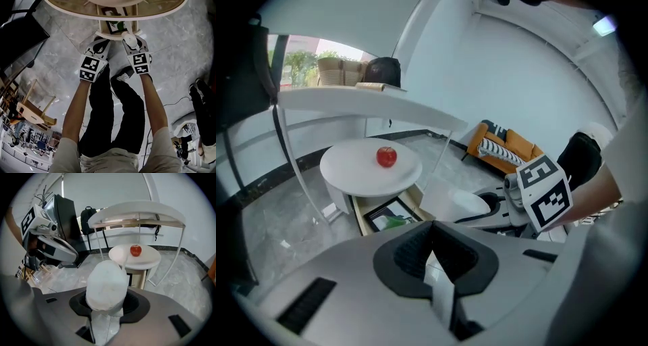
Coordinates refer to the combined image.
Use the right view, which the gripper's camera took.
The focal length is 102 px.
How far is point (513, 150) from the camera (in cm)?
132.3
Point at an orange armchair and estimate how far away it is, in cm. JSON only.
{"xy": [503, 145], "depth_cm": 139.4}
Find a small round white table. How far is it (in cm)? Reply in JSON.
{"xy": [350, 175], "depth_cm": 29.4}
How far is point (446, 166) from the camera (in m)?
1.07
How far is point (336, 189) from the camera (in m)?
0.25
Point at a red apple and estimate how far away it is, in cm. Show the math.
Position in the image: (387, 156)
Edge pixels: (386, 146), (386, 168)
Size in the image = 168 - 146 = 22 px
True size: about 8.0 cm
Distance from the camera = focal length * true size / size in the image = 102 * 8.0 / 22 = 37.1 cm
